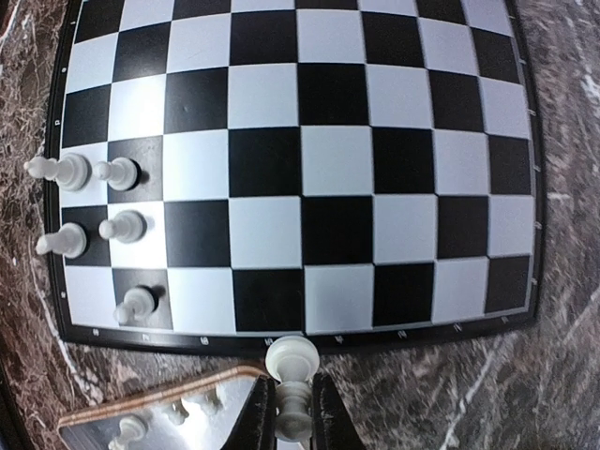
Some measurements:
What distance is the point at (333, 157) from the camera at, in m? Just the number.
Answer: 0.140
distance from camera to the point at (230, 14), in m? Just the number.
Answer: 0.135
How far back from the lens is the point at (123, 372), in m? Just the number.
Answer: 0.163
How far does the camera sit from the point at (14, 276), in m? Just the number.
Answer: 0.160
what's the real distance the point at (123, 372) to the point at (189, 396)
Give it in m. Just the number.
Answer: 0.051
